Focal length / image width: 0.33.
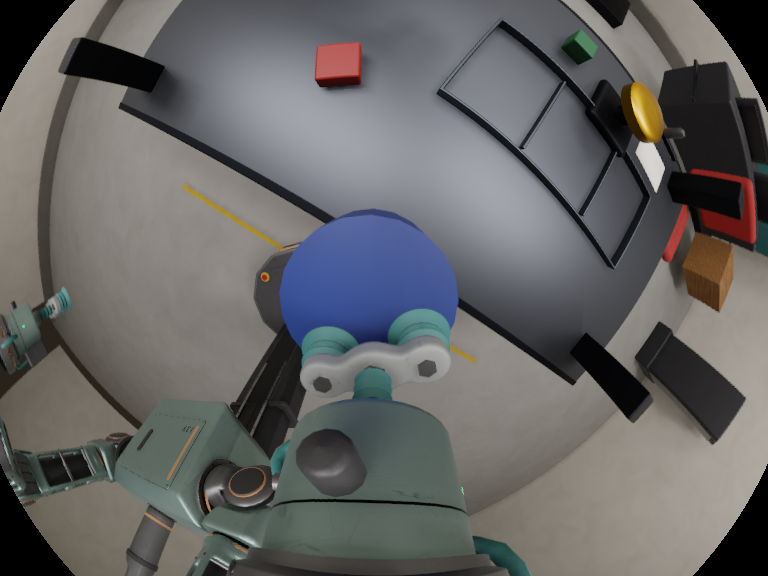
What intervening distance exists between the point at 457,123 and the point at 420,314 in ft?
1.638

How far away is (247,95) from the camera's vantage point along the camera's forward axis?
1.318ft

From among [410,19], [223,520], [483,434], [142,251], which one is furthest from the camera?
[483,434]

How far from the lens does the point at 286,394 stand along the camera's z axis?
2.355ft

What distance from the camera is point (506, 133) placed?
0.445 m

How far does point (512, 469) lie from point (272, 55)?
13.523 ft

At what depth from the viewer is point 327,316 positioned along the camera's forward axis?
0.125m

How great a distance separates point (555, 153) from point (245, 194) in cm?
150.9

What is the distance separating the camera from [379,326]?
0.127 metres

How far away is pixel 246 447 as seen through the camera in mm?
380

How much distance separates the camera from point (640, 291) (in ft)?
1.938

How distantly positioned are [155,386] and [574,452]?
5.652 meters

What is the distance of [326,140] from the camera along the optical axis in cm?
45.5

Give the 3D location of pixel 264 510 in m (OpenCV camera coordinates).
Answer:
(-0.157, 0.292, 0.216)

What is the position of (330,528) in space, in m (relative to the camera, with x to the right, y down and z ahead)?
(-0.009, 0.043, 0.030)

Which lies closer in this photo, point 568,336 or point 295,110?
point 295,110

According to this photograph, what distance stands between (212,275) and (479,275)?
166.5cm

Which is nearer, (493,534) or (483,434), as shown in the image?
(483,434)

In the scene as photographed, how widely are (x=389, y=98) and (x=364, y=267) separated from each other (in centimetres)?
49.0

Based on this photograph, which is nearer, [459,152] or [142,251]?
[459,152]

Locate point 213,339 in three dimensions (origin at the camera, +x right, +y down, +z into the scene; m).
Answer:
(-1.337, 0.404, 1.659)

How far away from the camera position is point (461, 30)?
0.347 m

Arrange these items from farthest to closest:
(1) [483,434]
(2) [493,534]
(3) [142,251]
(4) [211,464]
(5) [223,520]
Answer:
1. (2) [493,534]
2. (1) [483,434]
3. (3) [142,251]
4. (4) [211,464]
5. (5) [223,520]
